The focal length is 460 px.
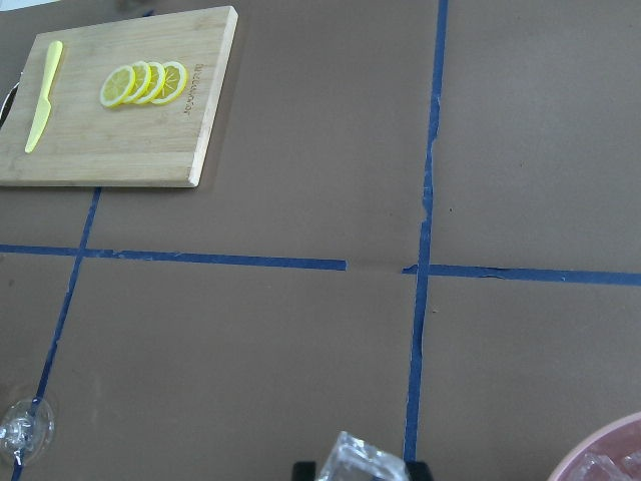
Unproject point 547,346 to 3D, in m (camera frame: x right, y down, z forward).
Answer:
(0.179, 0.085, 0.368)

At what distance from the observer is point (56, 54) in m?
0.64

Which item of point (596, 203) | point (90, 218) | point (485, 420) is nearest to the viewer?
point (485, 420)

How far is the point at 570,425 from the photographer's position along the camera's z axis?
346 mm

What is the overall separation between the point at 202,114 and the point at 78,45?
262 mm

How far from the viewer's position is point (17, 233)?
58.6 cm

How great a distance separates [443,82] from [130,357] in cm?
42.7

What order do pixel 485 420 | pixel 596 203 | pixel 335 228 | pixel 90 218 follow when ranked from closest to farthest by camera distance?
pixel 485 420, pixel 596 203, pixel 335 228, pixel 90 218

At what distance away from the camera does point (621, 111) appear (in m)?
0.41

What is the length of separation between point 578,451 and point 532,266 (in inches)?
6.57

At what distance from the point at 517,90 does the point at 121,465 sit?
0.52 meters

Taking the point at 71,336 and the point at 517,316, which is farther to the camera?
the point at 71,336

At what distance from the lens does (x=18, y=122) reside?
0.63 m

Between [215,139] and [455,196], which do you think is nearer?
[455,196]

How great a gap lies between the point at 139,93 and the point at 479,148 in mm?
399

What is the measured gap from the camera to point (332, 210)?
0.46 meters

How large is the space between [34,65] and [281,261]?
0.50m

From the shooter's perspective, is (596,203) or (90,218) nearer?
(596,203)

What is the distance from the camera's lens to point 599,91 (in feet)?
1.38

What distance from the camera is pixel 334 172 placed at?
477mm

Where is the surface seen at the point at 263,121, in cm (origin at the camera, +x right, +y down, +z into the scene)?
(-6.5, -13.3, 52.5)

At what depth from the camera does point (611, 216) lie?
0.38 metres

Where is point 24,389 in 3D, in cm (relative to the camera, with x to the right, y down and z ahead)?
(-32.6, 16.5, 50.7)
